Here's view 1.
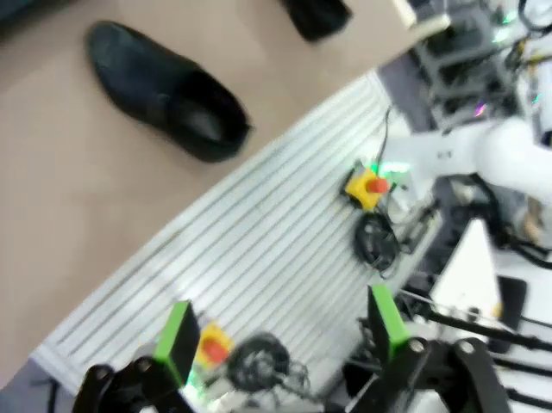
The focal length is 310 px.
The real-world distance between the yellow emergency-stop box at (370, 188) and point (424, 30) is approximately 76.8 cm.
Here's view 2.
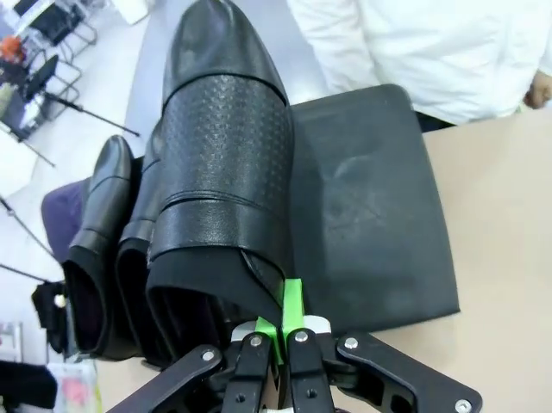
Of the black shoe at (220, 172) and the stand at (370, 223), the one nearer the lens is the black shoe.
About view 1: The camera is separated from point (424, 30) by 95.5 cm.
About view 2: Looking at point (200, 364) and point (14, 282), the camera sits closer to point (200, 364).
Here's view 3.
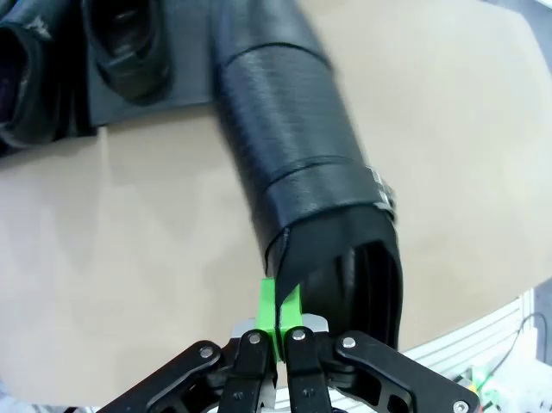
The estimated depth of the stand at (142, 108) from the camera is 30.7 cm.
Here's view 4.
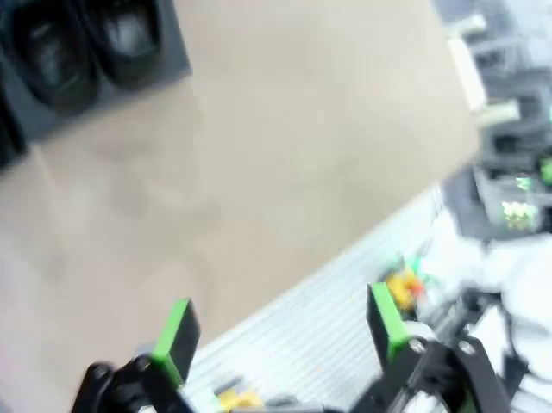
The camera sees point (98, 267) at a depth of 36.2 cm.
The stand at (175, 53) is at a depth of 32.0 cm.
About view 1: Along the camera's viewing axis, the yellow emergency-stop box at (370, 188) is 69.5 cm out.
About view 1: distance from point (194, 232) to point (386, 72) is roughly 208.4 cm
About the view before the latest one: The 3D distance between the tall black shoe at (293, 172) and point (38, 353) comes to 47.4 cm.
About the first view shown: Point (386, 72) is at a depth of 207.3 cm.
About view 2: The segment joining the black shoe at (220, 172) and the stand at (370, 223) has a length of 20.7 cm.
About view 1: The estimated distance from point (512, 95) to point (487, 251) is 152.6 cm.
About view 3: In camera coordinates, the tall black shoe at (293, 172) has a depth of 12.7 cm.
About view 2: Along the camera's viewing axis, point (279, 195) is 14.5 cm out.
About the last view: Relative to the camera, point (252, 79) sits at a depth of 43.5 cm.
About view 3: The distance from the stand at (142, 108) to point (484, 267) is 52.8 cm.
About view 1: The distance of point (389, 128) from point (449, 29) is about 218.2 cm.
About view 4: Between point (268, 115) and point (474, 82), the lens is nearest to point (268, 115).
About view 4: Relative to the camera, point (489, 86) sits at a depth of 219.1 cm.
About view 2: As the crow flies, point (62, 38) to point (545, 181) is 389.9 cm.
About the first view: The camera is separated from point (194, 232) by 56.6 cm.
